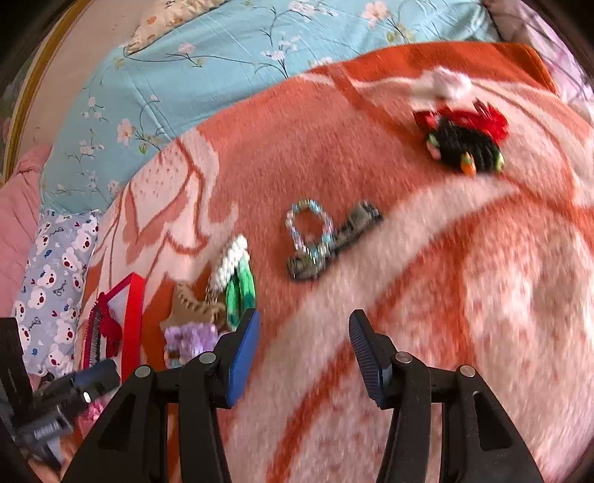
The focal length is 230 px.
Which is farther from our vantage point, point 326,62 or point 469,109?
point 326,62

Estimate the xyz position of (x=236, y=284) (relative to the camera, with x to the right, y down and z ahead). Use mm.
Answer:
(-60, 27, 206)

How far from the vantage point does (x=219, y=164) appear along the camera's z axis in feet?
1.147

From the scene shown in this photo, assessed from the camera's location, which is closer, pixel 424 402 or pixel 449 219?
pixel 424 402

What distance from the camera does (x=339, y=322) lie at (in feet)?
0.476

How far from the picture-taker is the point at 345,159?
0.212 m

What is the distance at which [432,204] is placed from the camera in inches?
5.83

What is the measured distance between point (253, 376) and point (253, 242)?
136 millimetres

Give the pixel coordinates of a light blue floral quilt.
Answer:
(223,56)

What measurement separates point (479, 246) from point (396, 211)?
0.224ft

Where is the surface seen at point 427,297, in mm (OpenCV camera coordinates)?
(76, 25, 123)

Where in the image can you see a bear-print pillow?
(52, 268)

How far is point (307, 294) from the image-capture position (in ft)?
0.559

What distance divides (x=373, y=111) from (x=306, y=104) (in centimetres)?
12.5

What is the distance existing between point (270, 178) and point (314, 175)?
0.217ft

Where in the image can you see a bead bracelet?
(308,227)

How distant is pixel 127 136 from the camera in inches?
14.02

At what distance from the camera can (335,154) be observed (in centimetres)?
22.3

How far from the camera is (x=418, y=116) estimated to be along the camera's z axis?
0.175 metres

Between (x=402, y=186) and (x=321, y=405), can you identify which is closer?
(x=321, y=405)
